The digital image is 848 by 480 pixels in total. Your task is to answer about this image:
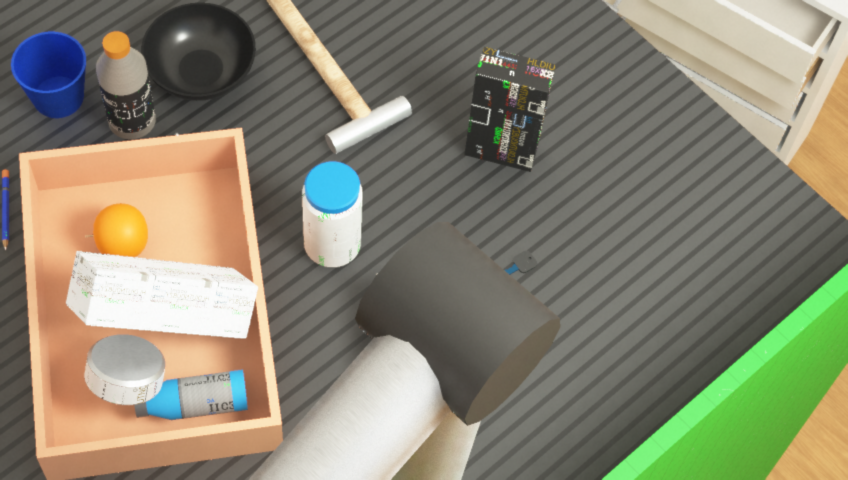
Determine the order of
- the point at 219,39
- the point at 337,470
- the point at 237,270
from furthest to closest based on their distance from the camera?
the point at 219,39 > the point at 237,270 > the point at 337,470

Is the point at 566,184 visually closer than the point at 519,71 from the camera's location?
No

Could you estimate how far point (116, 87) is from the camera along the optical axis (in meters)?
1.853

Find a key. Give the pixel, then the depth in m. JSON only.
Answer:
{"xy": [522, 263], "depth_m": 1.896}

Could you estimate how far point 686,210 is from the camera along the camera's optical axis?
1.946m

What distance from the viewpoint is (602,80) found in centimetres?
203.1

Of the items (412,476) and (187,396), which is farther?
(187,396)

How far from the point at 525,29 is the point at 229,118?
15.89 inches

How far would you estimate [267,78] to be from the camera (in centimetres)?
200.7

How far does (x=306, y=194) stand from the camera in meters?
1.768

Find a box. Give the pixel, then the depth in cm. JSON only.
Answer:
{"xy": [160, 295], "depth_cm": 171.7}

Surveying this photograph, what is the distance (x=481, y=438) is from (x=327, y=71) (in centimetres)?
51.3

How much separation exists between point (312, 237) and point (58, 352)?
318 millimetres

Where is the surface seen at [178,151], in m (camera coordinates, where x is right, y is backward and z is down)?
(-0.292, -1.886, -0.105)

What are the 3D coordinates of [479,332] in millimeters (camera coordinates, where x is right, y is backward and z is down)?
(38, -1092, 64)

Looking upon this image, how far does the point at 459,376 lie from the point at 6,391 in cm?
85.6

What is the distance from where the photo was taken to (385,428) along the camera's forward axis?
1109mm

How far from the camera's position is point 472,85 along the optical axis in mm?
2017

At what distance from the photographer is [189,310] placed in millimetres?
1739
